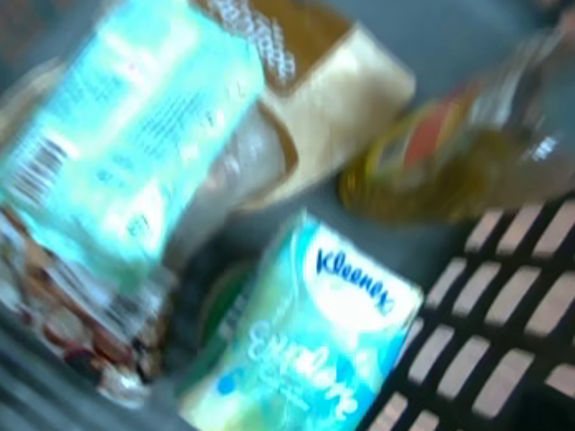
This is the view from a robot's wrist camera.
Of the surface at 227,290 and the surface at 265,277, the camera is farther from the surface at 227,290.
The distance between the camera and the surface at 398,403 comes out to 24.1 centimetres.
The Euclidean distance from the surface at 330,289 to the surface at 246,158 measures 10.3 centimetres.
